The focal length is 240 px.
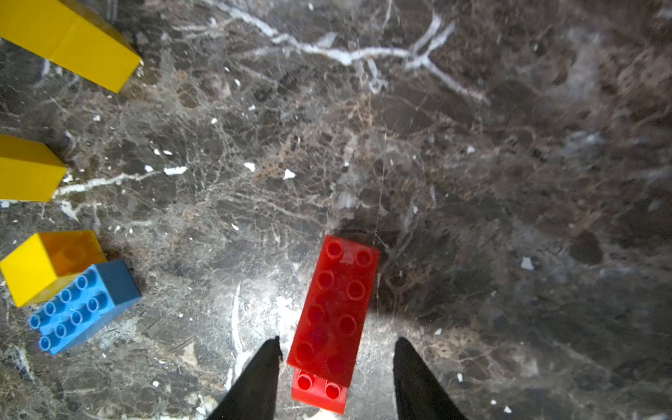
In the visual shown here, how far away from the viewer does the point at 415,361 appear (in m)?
0.079

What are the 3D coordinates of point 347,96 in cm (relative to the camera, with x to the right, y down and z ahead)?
(1.0, -7.1, 15.0)

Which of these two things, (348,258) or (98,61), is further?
(98,61)

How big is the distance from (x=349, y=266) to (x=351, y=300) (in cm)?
1.5

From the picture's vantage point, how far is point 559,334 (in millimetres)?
131

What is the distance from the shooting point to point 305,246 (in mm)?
155

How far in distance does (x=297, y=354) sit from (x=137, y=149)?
18.1cm

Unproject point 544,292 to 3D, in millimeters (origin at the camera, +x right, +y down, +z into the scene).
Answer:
(120, 40, 132)

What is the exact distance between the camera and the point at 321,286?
0.365ft

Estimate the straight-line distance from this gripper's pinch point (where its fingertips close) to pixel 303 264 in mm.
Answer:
66

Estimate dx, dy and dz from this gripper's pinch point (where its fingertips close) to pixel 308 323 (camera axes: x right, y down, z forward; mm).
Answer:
(-12, -6, 10)

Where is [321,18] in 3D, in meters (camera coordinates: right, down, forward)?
(-0.007, -0.119, 0.153)

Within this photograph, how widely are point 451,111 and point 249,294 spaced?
6.63 inches

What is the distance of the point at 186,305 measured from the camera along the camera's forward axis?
169mm

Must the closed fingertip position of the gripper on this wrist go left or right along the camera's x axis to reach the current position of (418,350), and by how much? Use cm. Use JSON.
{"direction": "right", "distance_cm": 5.1}

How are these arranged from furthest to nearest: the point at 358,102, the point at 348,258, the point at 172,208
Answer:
1. the point at 172,208
2. the point at 358,102
3. the point at 348,258

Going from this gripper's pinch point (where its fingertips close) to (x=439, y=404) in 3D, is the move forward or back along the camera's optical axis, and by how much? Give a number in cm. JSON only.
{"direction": "back", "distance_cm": 3.2}

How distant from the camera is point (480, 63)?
0.452 ft

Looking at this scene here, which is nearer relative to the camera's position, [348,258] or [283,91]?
[348,258]

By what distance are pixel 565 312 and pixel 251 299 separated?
187 millimetres

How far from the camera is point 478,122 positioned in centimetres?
13.8

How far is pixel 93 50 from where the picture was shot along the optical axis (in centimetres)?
15.2

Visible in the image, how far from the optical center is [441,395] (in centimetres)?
6.6

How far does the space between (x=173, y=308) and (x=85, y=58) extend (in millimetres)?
164

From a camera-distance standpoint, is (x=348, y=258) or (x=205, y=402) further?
(x=205, y=402)

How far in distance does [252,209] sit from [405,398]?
129mm

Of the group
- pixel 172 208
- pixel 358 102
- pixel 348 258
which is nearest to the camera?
pixel 348 258
